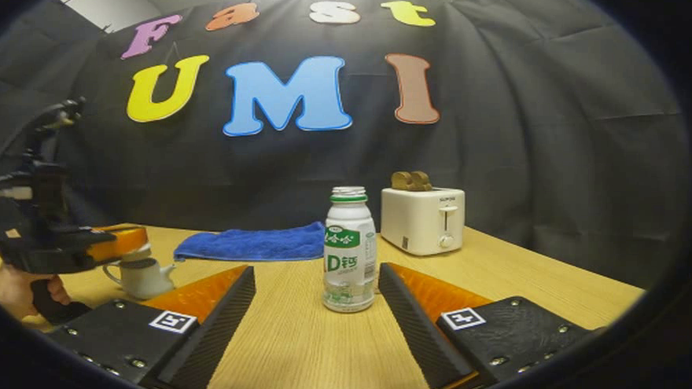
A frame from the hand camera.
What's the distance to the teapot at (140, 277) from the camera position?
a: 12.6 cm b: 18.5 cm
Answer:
b
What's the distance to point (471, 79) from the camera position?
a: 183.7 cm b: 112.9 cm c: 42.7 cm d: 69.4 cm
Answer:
d
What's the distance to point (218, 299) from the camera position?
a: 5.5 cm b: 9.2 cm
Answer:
b
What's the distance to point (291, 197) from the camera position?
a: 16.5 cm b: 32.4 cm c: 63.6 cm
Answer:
c
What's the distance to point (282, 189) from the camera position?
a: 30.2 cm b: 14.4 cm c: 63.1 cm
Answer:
c
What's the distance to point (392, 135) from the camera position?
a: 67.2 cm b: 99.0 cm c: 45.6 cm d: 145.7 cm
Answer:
a
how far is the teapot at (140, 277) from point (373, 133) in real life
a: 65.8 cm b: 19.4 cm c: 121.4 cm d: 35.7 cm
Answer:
a
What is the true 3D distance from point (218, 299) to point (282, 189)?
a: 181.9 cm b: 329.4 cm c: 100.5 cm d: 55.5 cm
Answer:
d
